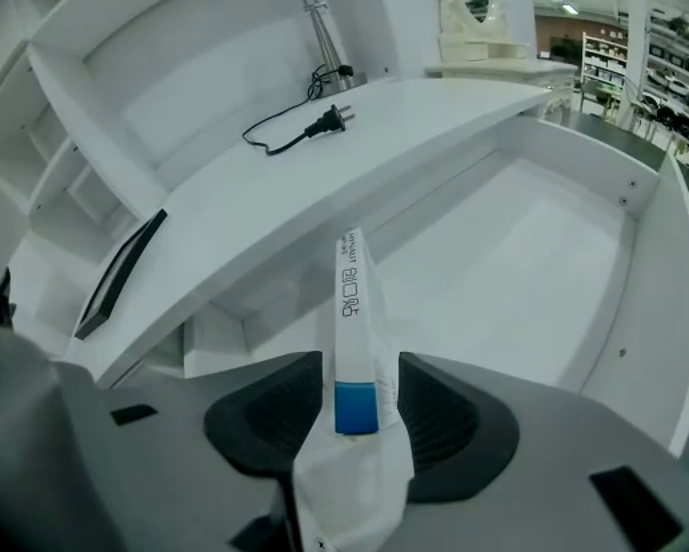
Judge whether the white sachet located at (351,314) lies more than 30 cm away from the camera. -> nope
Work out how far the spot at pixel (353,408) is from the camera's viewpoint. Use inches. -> ~4.0 in
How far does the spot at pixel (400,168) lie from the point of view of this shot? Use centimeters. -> ~12.6 cm
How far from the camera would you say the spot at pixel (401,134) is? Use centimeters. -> ~13.9 cm
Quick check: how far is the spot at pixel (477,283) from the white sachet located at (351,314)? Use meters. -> ~0.138 m
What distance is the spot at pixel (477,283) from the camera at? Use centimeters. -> ~17.6 cm
